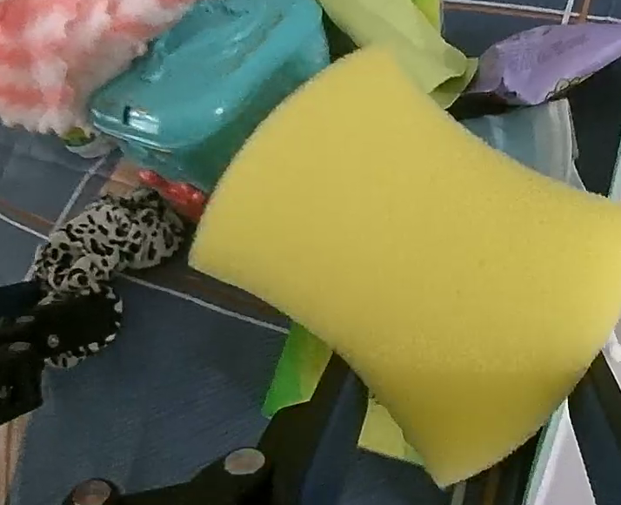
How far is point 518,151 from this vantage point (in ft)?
0.629

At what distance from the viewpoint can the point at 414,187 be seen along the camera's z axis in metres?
0.109

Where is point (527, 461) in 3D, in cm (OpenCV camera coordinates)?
(6.6, 6.9, 15.3)

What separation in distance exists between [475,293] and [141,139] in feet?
0.415

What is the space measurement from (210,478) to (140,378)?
148mm

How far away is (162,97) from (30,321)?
3.55 inches

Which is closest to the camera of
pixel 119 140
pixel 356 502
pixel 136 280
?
pixel 356 502

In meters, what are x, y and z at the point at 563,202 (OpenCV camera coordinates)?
(0.051, -0.010, 0.099)

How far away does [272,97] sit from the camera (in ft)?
0.567

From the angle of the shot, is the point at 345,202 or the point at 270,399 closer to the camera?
the point at 345,202

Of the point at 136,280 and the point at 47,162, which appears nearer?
the point at 136,280

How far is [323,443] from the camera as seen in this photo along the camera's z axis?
0.088 metres

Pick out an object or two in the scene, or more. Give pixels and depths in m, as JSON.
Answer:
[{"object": "yellow sponge", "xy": [417, 250], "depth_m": 0.106}]

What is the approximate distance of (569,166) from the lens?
0.172 metres

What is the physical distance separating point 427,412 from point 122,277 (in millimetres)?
183

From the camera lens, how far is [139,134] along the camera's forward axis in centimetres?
17.5

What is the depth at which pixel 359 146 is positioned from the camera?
114 mm

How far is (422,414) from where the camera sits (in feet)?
0.353
